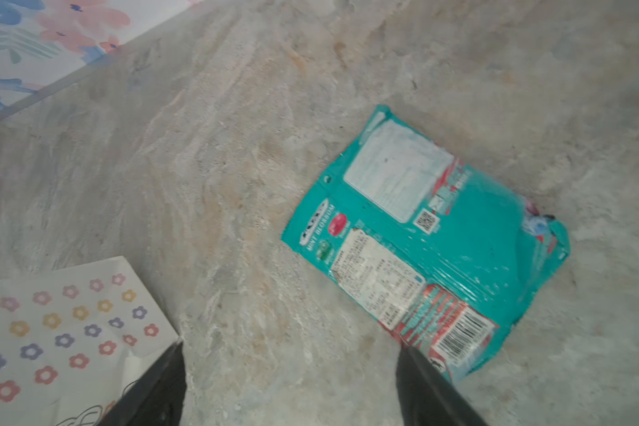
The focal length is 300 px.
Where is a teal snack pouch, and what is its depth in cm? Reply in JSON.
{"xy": [443, 252], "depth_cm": 20.7}
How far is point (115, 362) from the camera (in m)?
0.28
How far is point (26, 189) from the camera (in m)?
0.52
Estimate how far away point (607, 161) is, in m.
0.20
